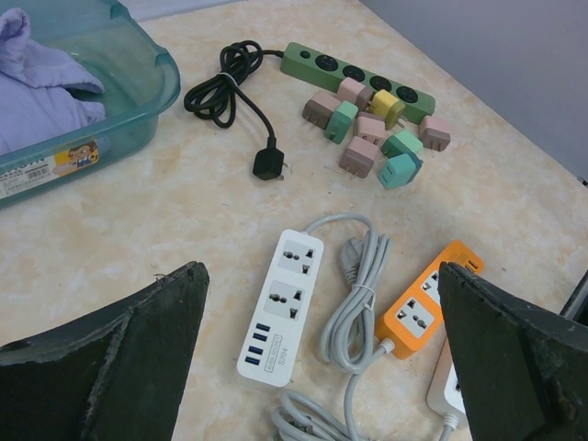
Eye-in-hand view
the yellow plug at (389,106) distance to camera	574 mm
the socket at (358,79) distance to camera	605 mm
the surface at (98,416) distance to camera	80 mm
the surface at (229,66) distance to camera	559 mm
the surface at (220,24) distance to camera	656 mm
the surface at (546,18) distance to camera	632 mm
